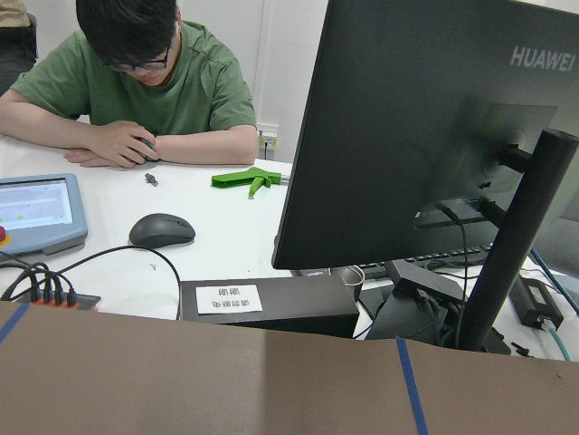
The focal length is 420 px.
Operator: Please determine how far apart pixel <516, 420> and pixel <161, 181> are. Measure in cm. Number only.
Robot: 76.2
Operator: Please determine how far apart pixel <376, 404> and pixel <397, 351> are. Measure in cm. Number only.
Robot: 7.5
Operator: Please determine how far apart pixel <99, 166> and pixel <321, 62> are. Measure in cm. Number only.
Robot: 72.1
Operator: Depth estimate for pixel <403, 41>, please. Measure in cm. Number only.
Robot: 37.3
Operator: I want to know how far pixel <376, 404> is from the camera. Measure in cm. Number only.
Robot: 39.2
